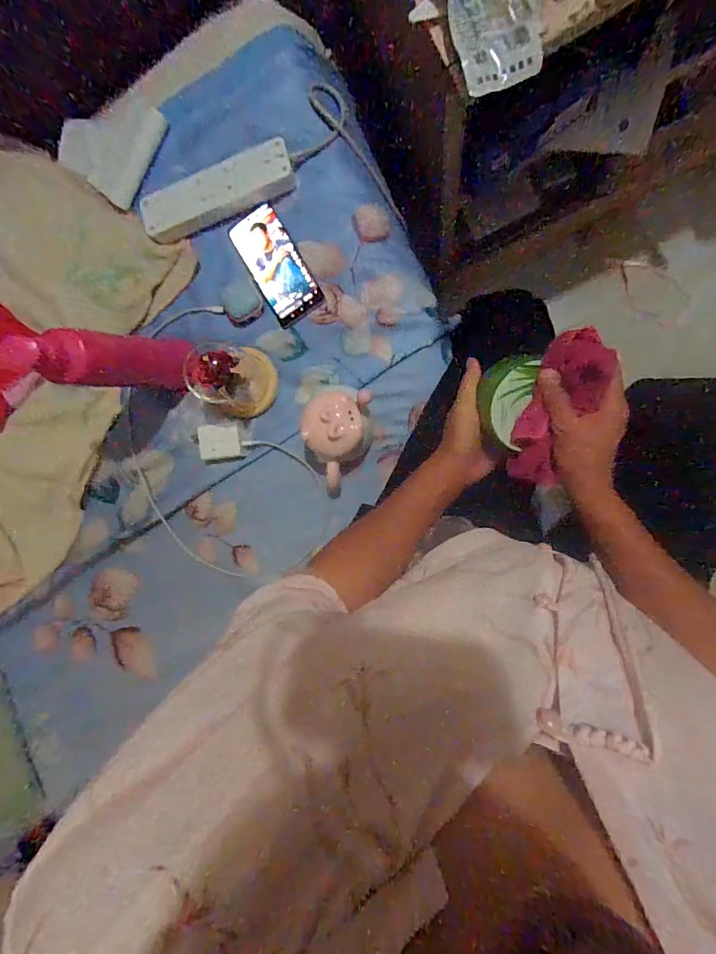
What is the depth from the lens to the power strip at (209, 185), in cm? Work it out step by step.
Edge pixels: (143, 225), (290, 162)
True size across the view ≈ 22.0 cm
Size in pixels = √((290 - 143)² + (225 - 162)²) = 160 px
Focal length ≈ 440 px
Depth = focal length · true size / size in pixels = 440 · 22.0 / 160 = 60.5 cm
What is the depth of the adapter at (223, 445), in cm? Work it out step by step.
Edge pixels: (197, 443), (243, 443)
True size across the view ≈ 6.7 cm
Size in pixels = 243 - 197 = 46 px
Depth = focal length · true size / size in pixels = 440 · 6.7 / 46 = 64.1 cm
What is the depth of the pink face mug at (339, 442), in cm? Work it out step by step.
Edge pixels: (335, 386), (333, 497)
True size across the view ≈ 14.9 cm
Size in pixels = √((335 - 333)² + (497 - 386)²) = 111 px
Depth = focal length · true size / size in pixels = 440 · 14.9 / 111 = 59.1 cm
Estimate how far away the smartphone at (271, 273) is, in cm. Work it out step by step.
Edge pixels: (246, 215), (306, 315)
True size across the view ≈ 16.4 cm
Size in pixels = √((306 - 246)² + (315 - 215)²) = 117 px
Depth = focal length · true size / size in pixels = 440 · 16.4 / 117 = 61.7 cm
